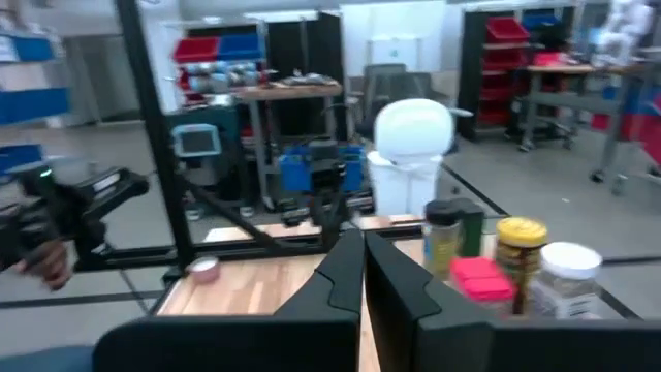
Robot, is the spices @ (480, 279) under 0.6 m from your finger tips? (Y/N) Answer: Y
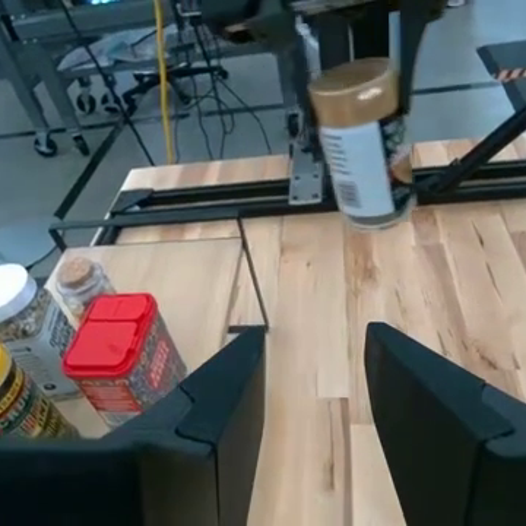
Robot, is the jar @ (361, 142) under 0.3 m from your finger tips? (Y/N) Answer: Y
